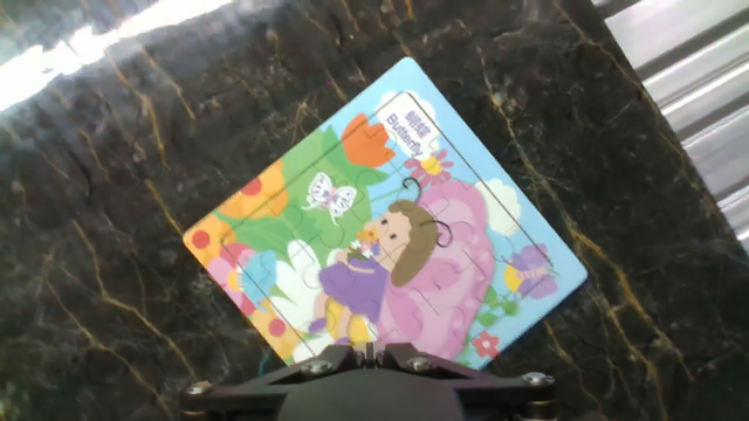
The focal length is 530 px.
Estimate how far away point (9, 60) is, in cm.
26.3
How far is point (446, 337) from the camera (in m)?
0.270
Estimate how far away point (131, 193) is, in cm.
26.5
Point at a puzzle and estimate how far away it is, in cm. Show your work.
Position in the image: (383, 241)
Opposite edges: (274, 349), (499, 164)
Span in the image = √((499 − 274)² + (349 − 164)²) = 291 px
Real span ≈ 14.8 cm
Distance from the camera = focal length × real span ÷ span in the image = 530 × 14.8 ÷ 291 = 27.0 cm
